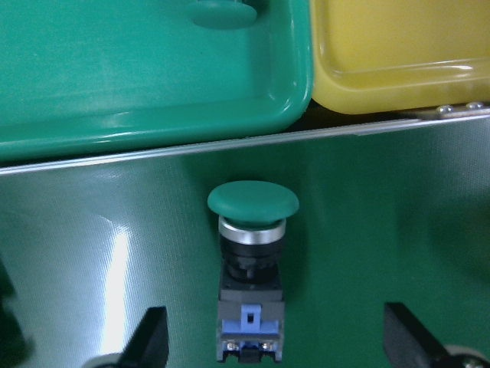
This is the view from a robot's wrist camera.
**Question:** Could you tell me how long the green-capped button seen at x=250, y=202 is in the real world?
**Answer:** 0.042 m

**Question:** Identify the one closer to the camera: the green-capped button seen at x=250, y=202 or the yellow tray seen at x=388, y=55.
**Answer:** The green-capped button

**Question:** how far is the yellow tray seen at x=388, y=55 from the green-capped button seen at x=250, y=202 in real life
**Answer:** 0.139 m

